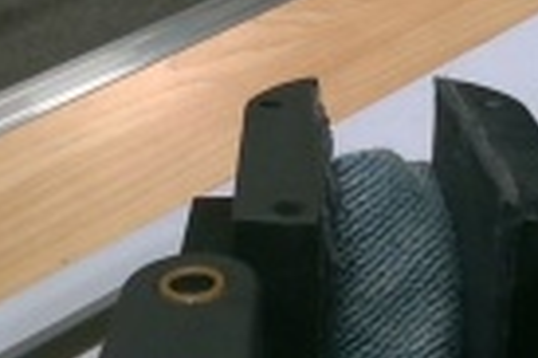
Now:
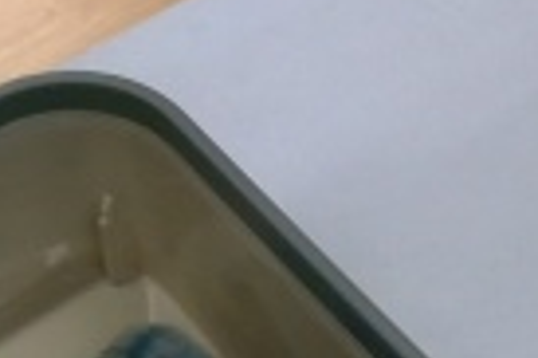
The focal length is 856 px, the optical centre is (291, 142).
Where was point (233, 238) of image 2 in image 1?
hidden
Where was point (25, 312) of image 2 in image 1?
out of view
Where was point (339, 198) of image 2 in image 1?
out of view
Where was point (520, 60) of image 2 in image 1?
out of view
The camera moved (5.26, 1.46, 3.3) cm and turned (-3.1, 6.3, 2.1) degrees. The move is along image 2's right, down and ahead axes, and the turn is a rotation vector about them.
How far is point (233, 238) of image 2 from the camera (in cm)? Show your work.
Same point in image 1: hidden, so can't triangulate
Depth by eye ≈ 22.0 cm
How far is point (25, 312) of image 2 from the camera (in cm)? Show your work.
Same point in image 1: out of view, so can't triangulate
Depth by eye ≈ 27.3 cm
